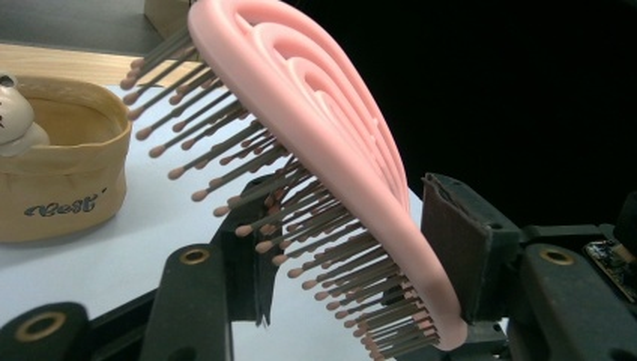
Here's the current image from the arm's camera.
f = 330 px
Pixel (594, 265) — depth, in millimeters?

150 mm.

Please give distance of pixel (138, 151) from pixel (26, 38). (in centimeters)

141 cm.

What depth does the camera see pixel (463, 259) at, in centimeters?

8 cm.

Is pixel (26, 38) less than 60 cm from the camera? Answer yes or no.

No.

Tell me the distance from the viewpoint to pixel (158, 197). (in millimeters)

264 mm.

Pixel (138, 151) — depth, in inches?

11 in.

